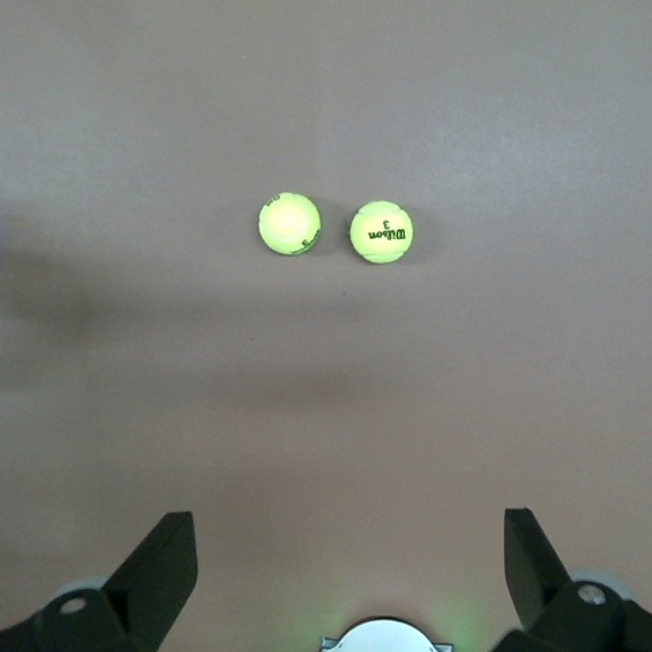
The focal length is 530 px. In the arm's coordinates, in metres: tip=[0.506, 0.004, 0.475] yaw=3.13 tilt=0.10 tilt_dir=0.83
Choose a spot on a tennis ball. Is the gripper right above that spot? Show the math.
Tennis ball: at (379, 234)
Where the gripper would land: (397, 303)
Gap right in the picture ≈ -0.016 m
Gap up in the picture ≈ 0.084 m
Picture right, in the arm's axes = (cos(yaw), sin(yaw)) = (cos(3.13), sin(3.13)) = (-1.000, 0.012)
Picture up, in the arm's axes = (-sin(yaw), cos(yaw)) = (-0.012, -1.000)
Move = gap right × picture right + gap up × picture up = -0.016 × (-1.000, 0.012) + 0.084 × (-0.012, -1.000) = (0.015, -0.084) m
Goal = tip + move = (0.506, 0.004) + (0.015, -0.084) = (0.521, -0.080) m
Length of the move = √(0.015² + (-0.084)²) = 0.085 m
Lined up (within 0.02 m)? 0.085 ≥ 0.02, so no
